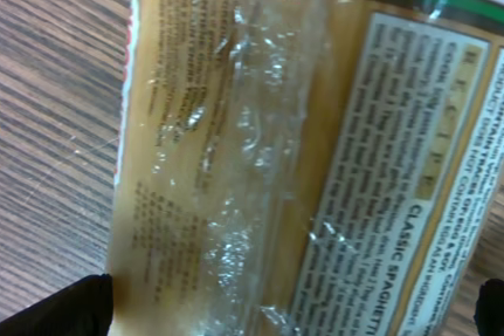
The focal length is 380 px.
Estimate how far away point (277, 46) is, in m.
0.062
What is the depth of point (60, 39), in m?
0.098
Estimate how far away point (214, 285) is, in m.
0.074
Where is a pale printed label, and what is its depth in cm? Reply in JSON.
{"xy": [421, 63], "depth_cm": 5.8}
